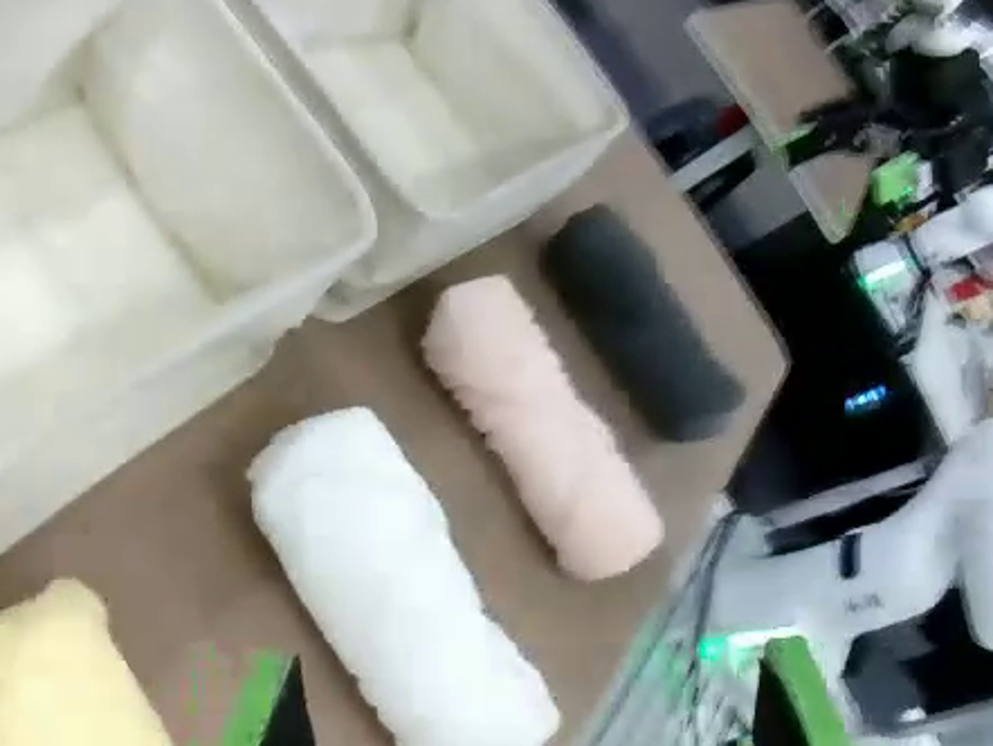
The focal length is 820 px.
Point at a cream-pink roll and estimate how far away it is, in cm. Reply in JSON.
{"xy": [488, 349], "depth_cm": 50.5}
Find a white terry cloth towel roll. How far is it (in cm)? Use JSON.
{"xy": [358, 533], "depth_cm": 38.0}
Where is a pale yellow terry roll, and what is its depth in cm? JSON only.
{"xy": [39, 686], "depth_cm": 25.7}
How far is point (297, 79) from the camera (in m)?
0.396
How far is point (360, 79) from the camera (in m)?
0.598
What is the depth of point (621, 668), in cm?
56.9
